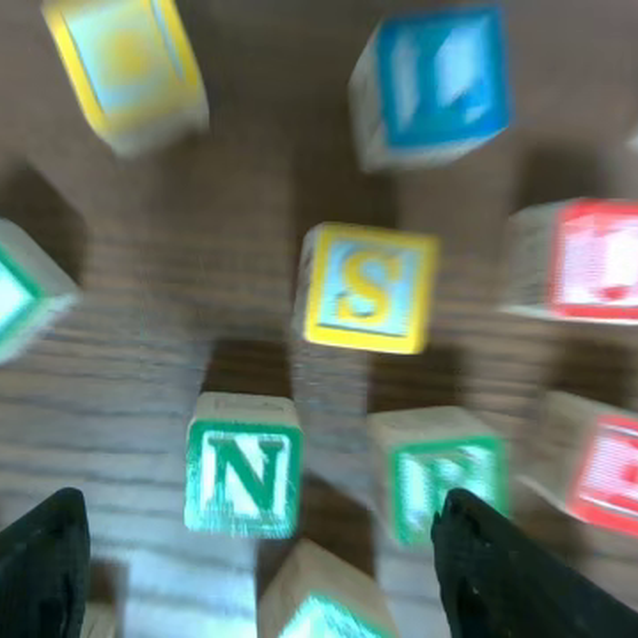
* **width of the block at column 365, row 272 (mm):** 33
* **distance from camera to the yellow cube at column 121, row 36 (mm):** 139
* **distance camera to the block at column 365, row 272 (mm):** 146
